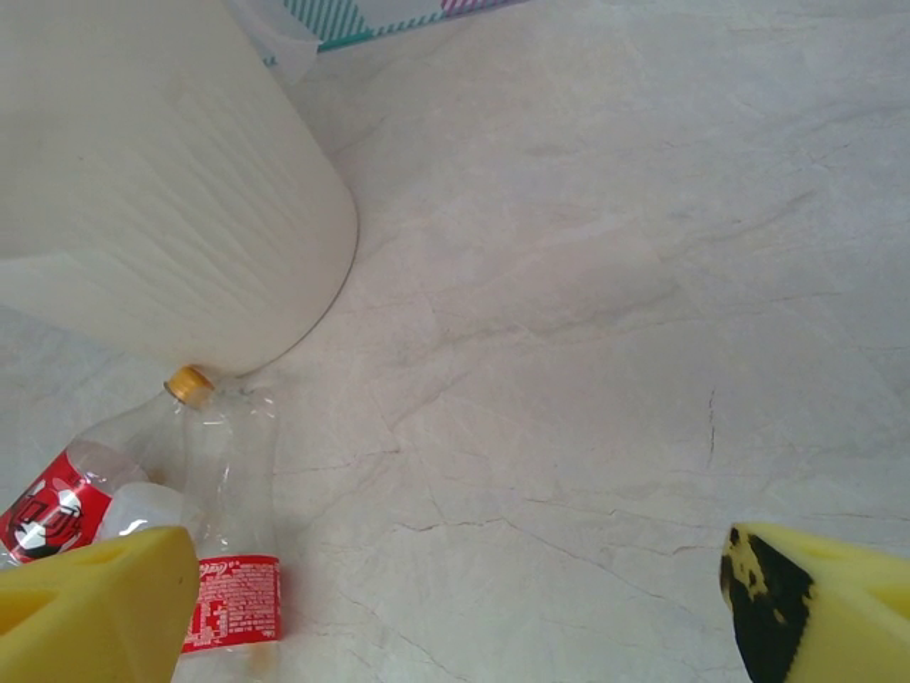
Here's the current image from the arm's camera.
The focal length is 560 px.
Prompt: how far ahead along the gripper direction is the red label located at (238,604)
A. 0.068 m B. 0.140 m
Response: B. 0.140 m

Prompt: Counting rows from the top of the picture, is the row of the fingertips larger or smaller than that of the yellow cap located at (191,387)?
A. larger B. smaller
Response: A. larger

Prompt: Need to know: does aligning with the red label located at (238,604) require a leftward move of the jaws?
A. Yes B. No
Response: A. Yes

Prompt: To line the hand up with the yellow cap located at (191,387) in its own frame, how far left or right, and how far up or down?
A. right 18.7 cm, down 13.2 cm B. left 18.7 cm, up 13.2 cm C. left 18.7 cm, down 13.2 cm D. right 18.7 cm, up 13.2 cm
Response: C. left 18.7 cm, down 13.2 cm

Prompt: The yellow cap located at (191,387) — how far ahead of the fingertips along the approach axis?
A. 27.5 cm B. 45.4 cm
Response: A. 27.5 cm

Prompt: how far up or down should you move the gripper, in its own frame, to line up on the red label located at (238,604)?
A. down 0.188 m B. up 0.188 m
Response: A. down 0.188 m

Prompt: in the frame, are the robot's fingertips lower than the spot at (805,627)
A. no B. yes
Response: A. no

